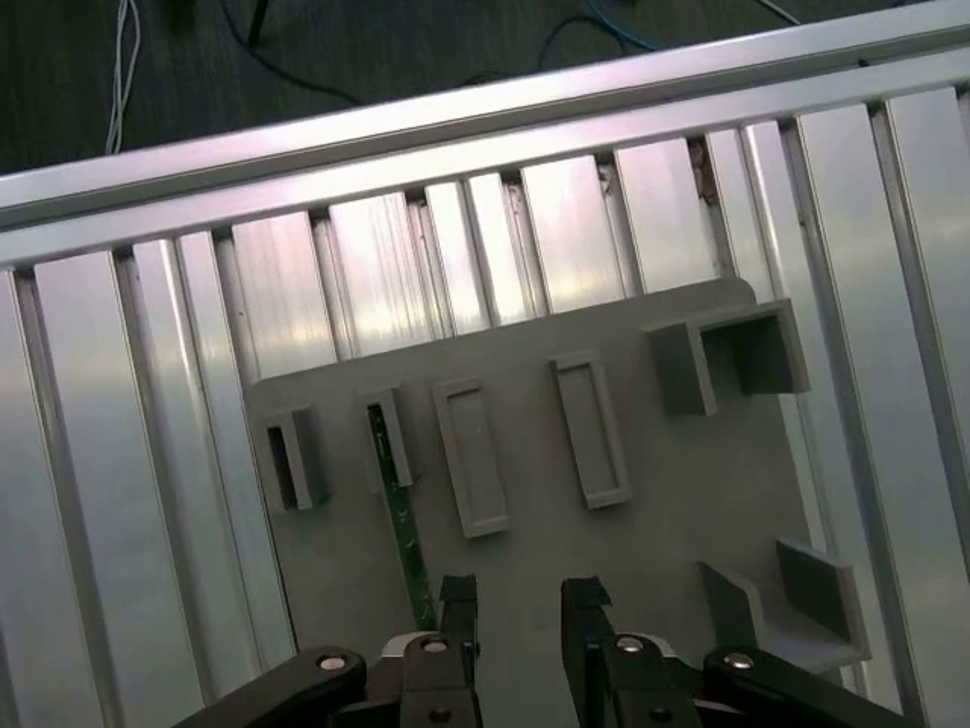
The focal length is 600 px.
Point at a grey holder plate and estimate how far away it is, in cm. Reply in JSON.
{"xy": [540, 448], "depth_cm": 23.5}
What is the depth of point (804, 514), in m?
0.239
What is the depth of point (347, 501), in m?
0.232
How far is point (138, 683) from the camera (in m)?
0.234
